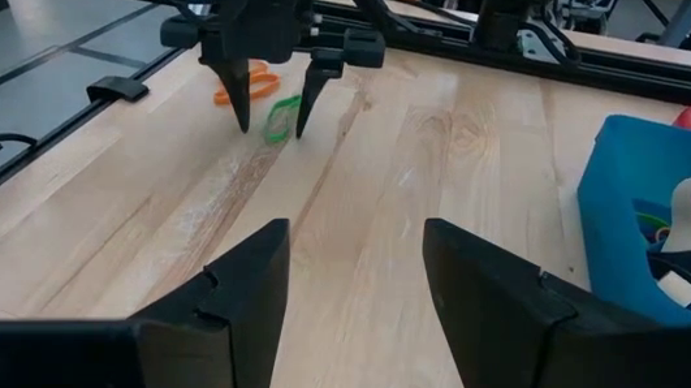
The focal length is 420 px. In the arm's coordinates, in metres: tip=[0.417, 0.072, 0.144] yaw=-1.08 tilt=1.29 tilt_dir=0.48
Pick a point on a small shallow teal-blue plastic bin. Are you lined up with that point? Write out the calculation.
Small shallow teal-blue plastic bin: pixel (648, 154)
Going straight down, the gripper lands: below the image
Error right in the image ≈ 0.259 m
Error up in the image ≈ 0.196 m
Image right, in the arm's axes = (cos(yaw), sin(yaw)) = (cos(-1.08), sin(-1.08)) = (0.471, -0.882)
Image up, in the arm's axes = (-sin(yaw), cos(yaw)) = (0.882, 0.471)
Move = error right × image right + error up × image up = 0.259 × (0.471, -0.882) + 0.196 × (0.882, 0.471) = (0.295, -0.136) m
Target = tip + move = (0.417, 0.072) + (0.295, -0.136) = (0.712, -0.064) m
Length of the move = √(0.295² + (-0.136)²) = 0.325 m
Lined up (within 0.02 m)? 0.325 ≥ 0.02, so no
